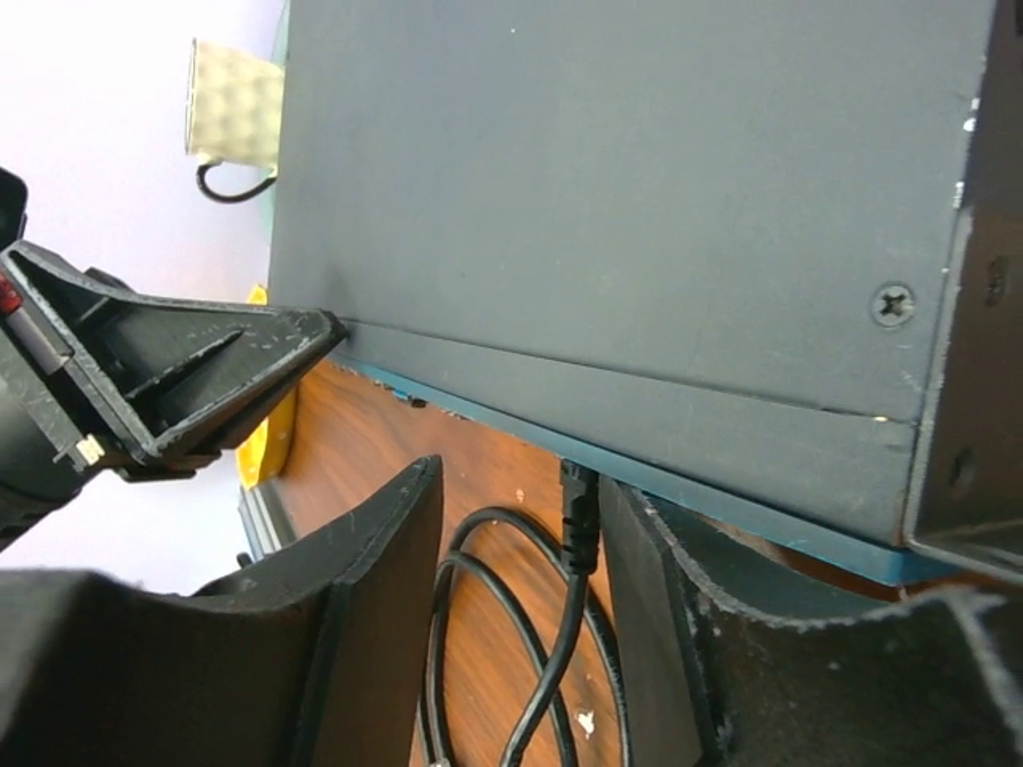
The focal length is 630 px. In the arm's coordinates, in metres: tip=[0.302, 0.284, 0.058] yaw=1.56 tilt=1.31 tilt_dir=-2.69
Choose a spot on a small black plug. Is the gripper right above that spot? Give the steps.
Small black plug: at (577, 508)
Spot straight below the gripper: (560, 470)
Offset right in the picture ~ 0.005 m
Offset up in the picture ~ -0.009 m
Picture right, in the arm's axes = (cos(yaw), sin(yaw)) = (cos(1.56), sin(1.56)) = (0.011, 1.000)
Picture up, in the arm's axes = (-sin(yaw), cos(yaw)) = (-1.000, 0.011)
Move = offset right * picture right + offset up * picture up = 0.005 * (0.011, 1.000) + (-0.009) * (-1.000, 0.011) = (0.009, 0.005) m
Target = tip + move = (0.302, 0.284) + (0.009, 0.005) = (0.311, 0.289) m
Distance to move = sqrt(0.009**2 + 0.005**2) = 0.010 m
Lined up (within 0.02 m)? 0.010 < 0.02, so yes
